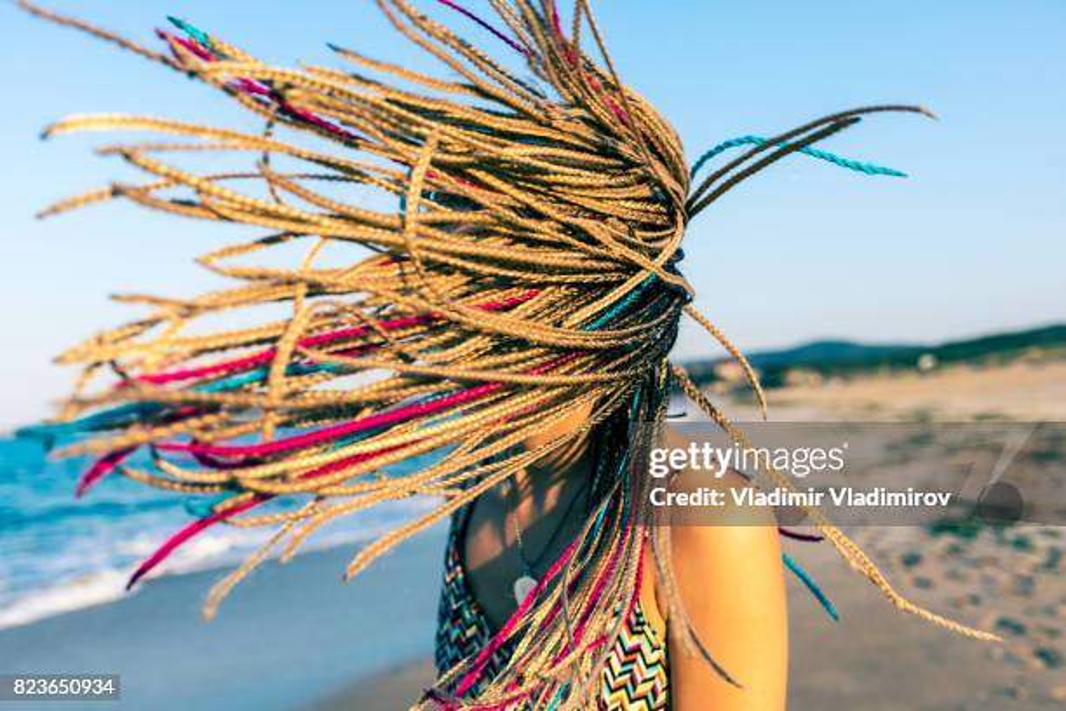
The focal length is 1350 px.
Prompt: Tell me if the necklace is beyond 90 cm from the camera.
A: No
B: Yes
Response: B

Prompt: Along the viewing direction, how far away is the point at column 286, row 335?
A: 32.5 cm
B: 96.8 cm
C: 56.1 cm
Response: B

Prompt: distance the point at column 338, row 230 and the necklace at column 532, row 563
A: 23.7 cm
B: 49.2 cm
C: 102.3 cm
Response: B

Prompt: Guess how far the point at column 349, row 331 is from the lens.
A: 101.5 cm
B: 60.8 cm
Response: A

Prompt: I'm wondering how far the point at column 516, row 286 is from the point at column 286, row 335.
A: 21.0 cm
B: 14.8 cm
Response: A

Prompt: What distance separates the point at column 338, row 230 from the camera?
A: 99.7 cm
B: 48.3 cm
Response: A

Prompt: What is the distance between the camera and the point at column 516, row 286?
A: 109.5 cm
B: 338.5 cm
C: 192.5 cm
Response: A

